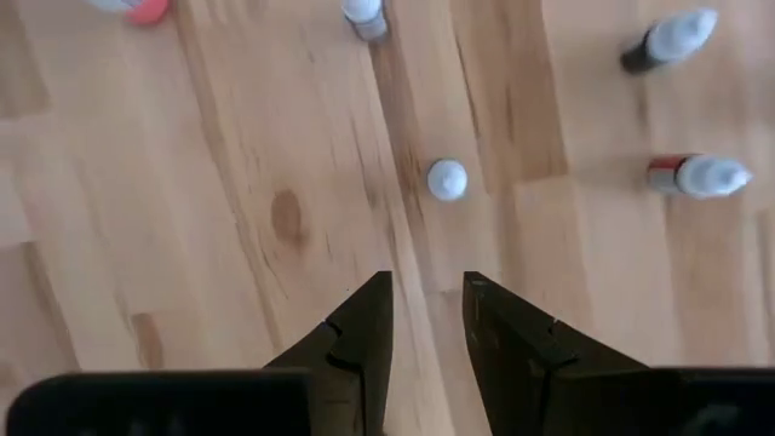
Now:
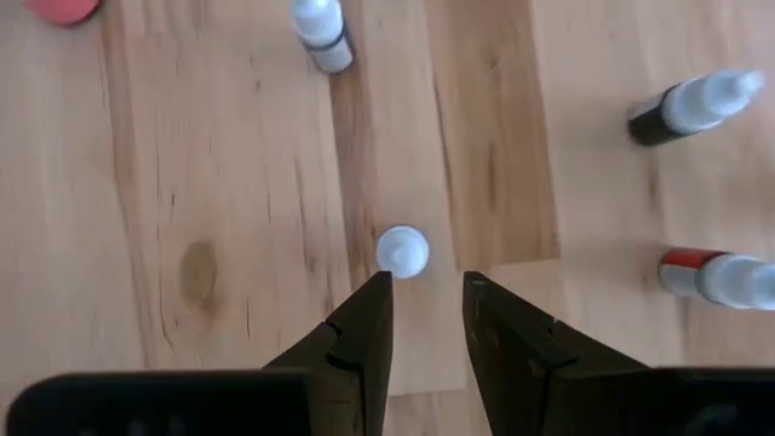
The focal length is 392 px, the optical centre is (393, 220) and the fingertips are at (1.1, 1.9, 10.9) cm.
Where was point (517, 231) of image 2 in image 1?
[533, 156]
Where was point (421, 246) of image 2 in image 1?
[460, 174]
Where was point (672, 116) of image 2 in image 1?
[653, 50]
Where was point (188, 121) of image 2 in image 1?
[258, 94]
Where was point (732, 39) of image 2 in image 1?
out of view
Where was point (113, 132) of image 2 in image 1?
[200, 110]
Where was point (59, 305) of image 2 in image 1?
[184, 251]
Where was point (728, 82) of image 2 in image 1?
[691, 22]
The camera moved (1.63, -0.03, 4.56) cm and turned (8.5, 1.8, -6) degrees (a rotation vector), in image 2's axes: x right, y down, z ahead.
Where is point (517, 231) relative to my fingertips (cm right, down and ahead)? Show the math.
Same point in image 1: (533, 156)
Lens distortion: small
With the camera's turn undone = (533, 156) rotated by (-8.5, -1.8, 6) degrees = (521, 229)
Parallax in x = 521 - 517 = 4 px, too small to triangulate
Depth by eye ~ 16.0 cm
Right of the camera = (x - centre x) * depth / focal length = (517 - 393) * 16.0 / 392 = 5.1 cm
Down from the camera = (y - centre y) * depth / focal length = (231 - 220) * 16.0 / 392 = 0.4 cm
From the fingertips = (right, down, depth) - fingertips = (5.1, 0.4, 16.0) - (1.1, 1.9, 10.9) = (4.0, -1.5, 5.1) cm
Between the fingers? no
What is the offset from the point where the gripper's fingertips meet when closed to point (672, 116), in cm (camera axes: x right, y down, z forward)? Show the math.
Same point in image 1: (653, 50)
Lens distortion: small
With the camera's turn undone = (653, 50) rotated by (-8.5, -1.8, 6) degrees = (637, 143)
Parallax in x = 637 - 672 = -35 px
Pixels from centre = 637 - 393 = 244 px
Depth = (focal length * move right - pixels from centre * move ahead) / parallax = (392 * 1.63 - 244 * 4.56) / (-35) = (638.96 - 1112.64) / (-35) = -473.68 / (-35) = 13.5 cm
Right of the camera = (x - centre x) * depth / focal length = (672 - 393) * 13.5 / 392 = 9.6 cm
Down from the camera = (y - centre y) * depth / focal length = (116 - 220) * 13.5 / 392 = -3.6 cm
From the fingertips = (right, down, depth) - fingertips = (9.6, -3.6, 13.5) - (1.1, 1.9, 10.9) = (8.5, -5.5, 2.6) cm
Between the fingers? no
